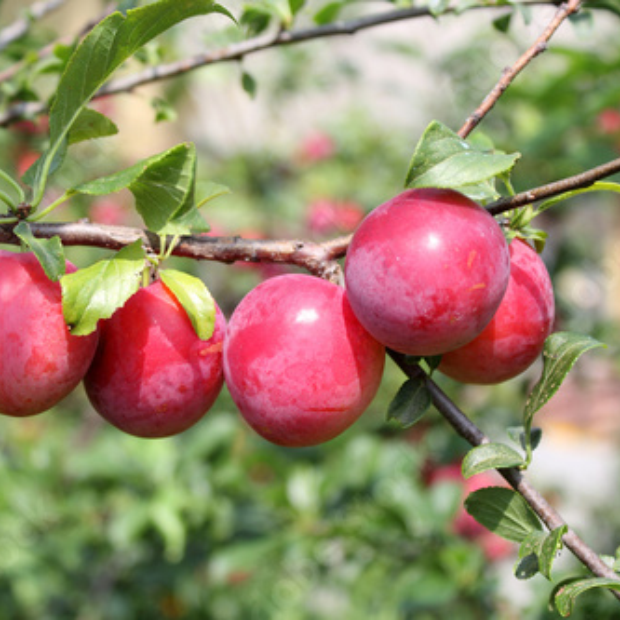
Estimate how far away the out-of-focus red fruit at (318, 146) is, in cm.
139.5
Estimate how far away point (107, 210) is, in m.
1.15
